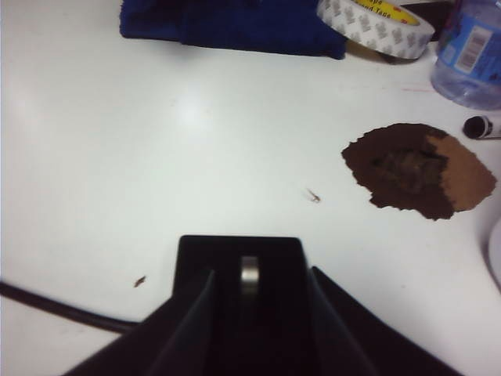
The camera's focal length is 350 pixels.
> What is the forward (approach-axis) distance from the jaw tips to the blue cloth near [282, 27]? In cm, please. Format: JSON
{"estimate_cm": 24.1}
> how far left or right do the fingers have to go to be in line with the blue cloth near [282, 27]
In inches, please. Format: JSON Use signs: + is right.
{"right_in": 1.0}
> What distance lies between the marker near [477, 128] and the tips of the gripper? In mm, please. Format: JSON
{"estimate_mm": 191}
